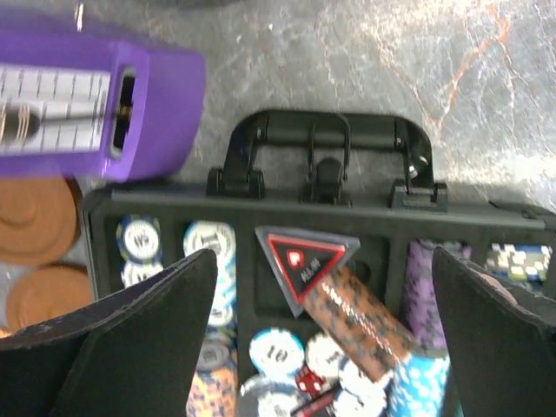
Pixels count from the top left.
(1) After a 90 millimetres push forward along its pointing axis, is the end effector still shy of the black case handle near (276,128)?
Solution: Yes
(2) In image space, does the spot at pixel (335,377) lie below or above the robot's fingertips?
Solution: Below
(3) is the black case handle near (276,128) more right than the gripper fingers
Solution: No
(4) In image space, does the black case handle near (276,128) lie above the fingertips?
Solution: Yes
